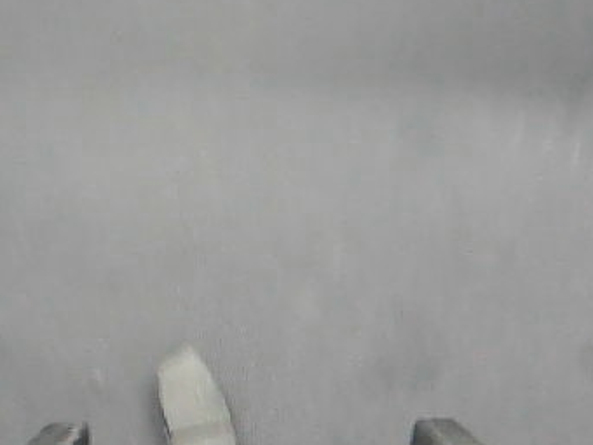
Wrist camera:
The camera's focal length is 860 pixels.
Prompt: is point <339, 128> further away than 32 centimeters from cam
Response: yes

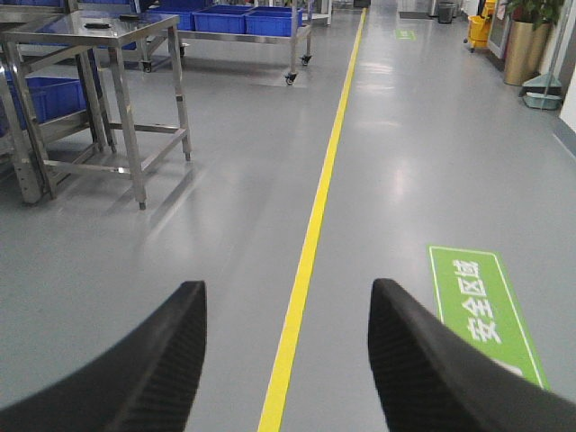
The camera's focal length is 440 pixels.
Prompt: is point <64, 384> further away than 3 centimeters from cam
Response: yes

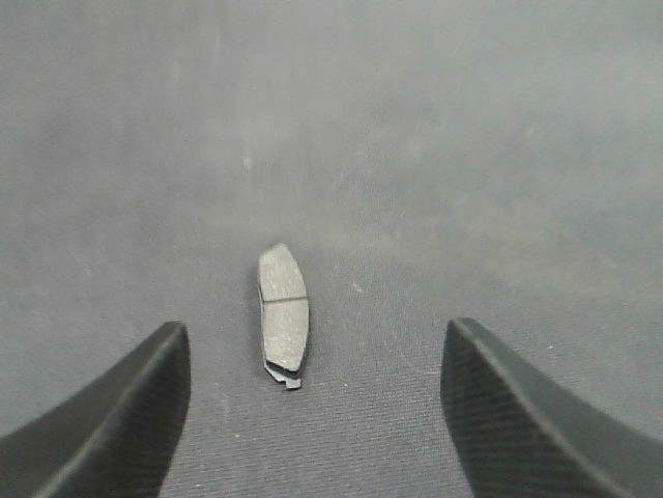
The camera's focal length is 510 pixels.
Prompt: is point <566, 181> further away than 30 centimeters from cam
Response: yes

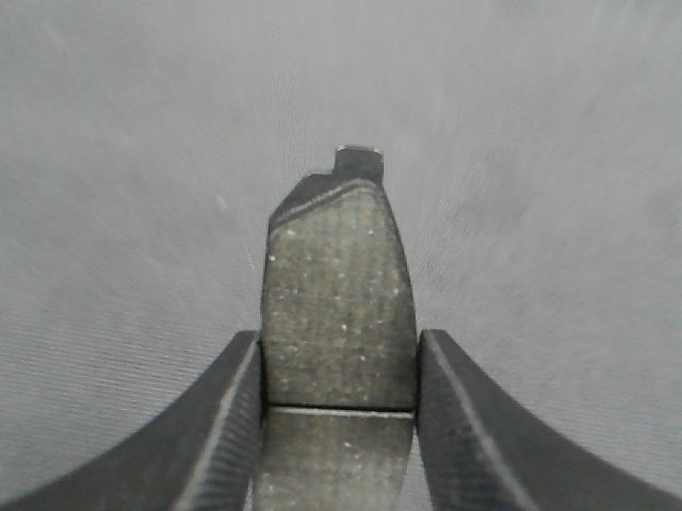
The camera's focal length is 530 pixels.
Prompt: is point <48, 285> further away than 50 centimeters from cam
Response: no

